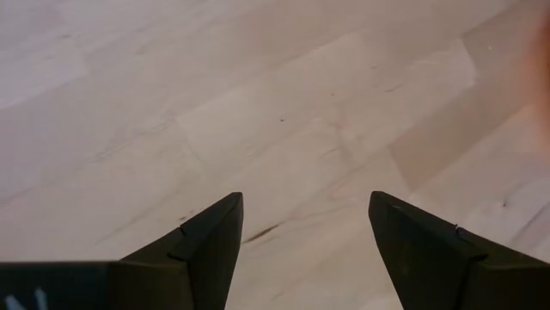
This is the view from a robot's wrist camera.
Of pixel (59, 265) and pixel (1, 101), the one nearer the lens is pixel (59, 265).
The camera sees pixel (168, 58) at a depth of eighteen centimetres.
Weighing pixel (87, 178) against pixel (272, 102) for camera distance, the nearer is pixel (87, 178).
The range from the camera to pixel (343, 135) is twenty-two centimetres.
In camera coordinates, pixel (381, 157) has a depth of twenty-three centimetres.
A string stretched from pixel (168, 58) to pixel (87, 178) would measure nine centimetres.
